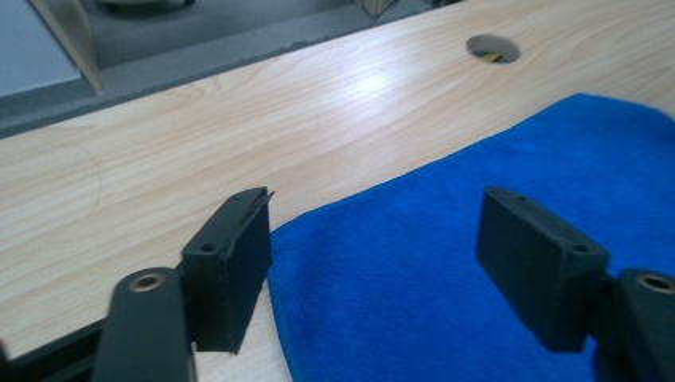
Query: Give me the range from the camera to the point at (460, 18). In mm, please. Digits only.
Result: 350
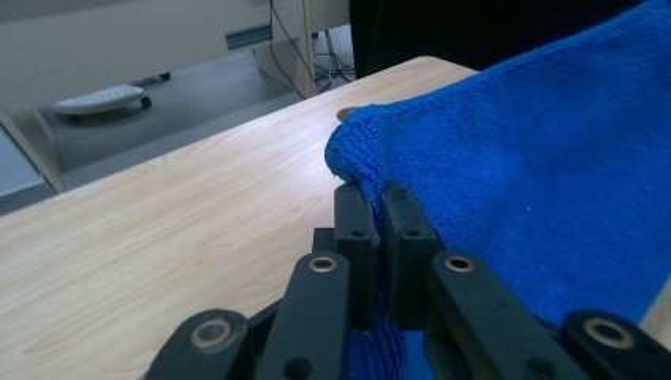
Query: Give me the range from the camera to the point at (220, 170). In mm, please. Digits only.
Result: 392
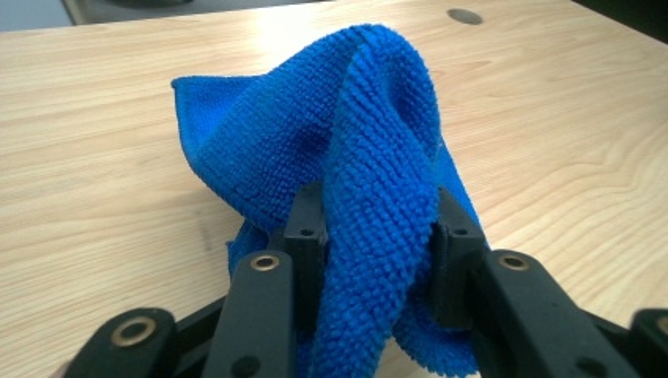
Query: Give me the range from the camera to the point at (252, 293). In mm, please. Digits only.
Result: 60
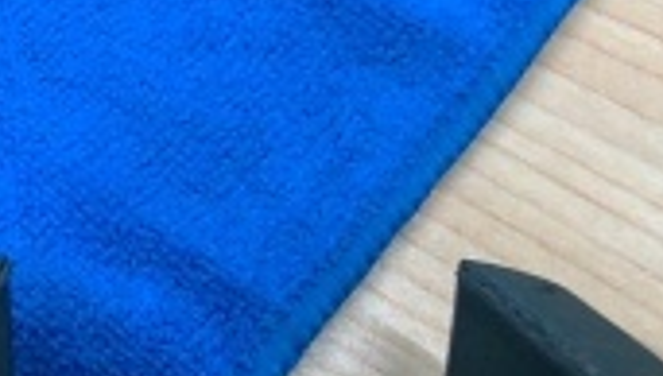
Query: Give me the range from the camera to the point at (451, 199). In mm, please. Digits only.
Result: 133
